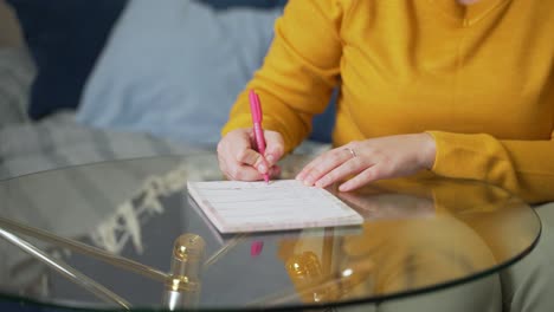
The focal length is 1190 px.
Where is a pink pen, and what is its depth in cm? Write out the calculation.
Pixel: (257, 125)
Edges: (252, 90), (266, 182)
Apparent size = √((266 − 252)² + (182 − 90)²) = 93 px
Actual size ≈ 11.4 cm
Distance = focal length × actual size ÷ apparent size = 1190 × 11.4 ÷ 93 = 145.9 cm
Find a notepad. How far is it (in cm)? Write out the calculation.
Pixel: (270, 206)
Edges: (192, 197), (362, 218)
Apparent size = √((362 − 192)² + (218 − 197)²) = 171 px
Actual size ≈ 18.5 cm
Distance = focal length × actual size ÷ apparent size = 1190 × 18.5 ÷ 171 = 128.7 cm
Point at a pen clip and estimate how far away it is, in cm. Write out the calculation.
Pixel: (255, 106)
Edges: (252, 90), (258, 122)
Apparent size = √((258 − 252)² + (122 − 90)²) = 33 px
Actual size ≈ 4.0 cm
Distance = focal length × actual size ÷ apparent size = 1190 × 4.0 ÷ 33 = 144.2 cm
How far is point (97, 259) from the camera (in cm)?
122.3
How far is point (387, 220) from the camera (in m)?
1.290
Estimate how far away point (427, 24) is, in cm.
152.2
